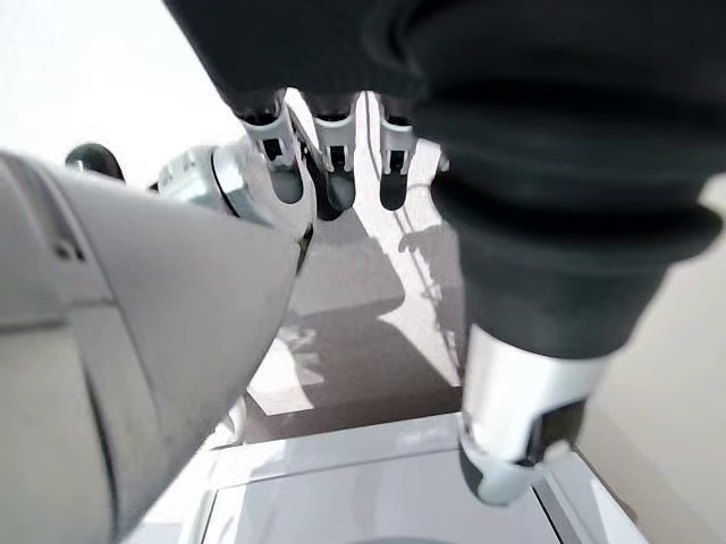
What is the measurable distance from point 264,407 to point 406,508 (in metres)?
0.39

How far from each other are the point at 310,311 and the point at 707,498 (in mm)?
692

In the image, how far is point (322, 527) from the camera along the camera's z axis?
19.07 inches

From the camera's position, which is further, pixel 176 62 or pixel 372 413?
pixel 372 413

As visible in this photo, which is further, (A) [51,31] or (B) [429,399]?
(B) [429,399]

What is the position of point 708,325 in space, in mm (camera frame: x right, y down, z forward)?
(490, 37, 486)

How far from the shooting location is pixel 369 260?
64.1 cm

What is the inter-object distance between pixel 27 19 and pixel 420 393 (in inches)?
34.18

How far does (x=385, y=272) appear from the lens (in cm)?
64.7

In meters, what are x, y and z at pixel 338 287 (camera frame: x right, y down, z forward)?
(-0.035, -0.024, 0.662)

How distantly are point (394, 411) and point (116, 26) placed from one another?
794 millimetres

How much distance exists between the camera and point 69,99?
518 millimetres

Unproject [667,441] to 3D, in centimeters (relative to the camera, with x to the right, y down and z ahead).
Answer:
(51.7, 23.7, 57.9)

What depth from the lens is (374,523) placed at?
47.7cm

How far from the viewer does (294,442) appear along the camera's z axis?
2.164ft

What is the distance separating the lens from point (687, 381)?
0.53 metres

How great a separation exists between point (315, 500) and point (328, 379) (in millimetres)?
245

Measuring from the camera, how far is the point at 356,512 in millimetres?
495

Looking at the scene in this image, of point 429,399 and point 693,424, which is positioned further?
point 429,399

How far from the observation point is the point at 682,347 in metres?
0.53

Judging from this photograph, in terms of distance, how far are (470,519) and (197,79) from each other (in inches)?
28.61
